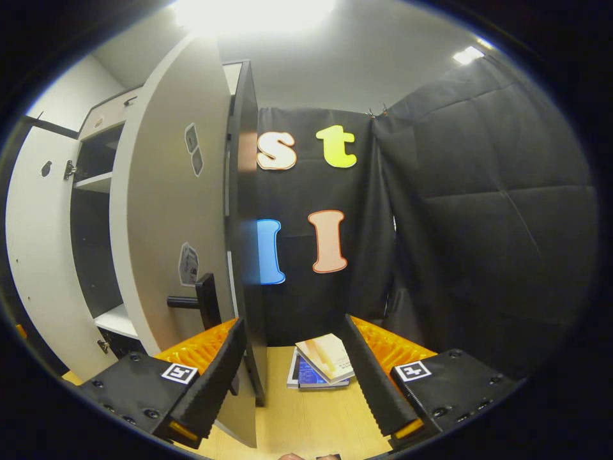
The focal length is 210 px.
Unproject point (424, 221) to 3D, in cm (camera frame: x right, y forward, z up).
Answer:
(43.6, 66.4, 3.8)

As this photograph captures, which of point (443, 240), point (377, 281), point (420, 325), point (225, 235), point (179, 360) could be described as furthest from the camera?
point (377, 281)

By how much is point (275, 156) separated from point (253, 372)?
0.862 metres

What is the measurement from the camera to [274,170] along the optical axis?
813mm

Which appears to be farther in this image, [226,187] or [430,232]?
[430,232]

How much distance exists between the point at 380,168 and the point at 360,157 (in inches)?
4.57

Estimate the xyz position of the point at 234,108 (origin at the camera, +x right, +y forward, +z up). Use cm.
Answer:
(-12.8, 29.6, 25.5)

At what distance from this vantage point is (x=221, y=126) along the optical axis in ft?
0.876

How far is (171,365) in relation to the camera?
0.058 m

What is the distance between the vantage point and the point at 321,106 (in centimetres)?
93.7

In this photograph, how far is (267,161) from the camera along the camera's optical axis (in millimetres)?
804

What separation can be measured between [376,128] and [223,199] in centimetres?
96.4

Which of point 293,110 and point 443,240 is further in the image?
point 293,110

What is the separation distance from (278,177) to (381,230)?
518mm

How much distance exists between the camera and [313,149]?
87.7cm

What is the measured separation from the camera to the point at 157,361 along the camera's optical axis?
0.185ft

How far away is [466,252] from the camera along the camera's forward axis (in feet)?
1.557
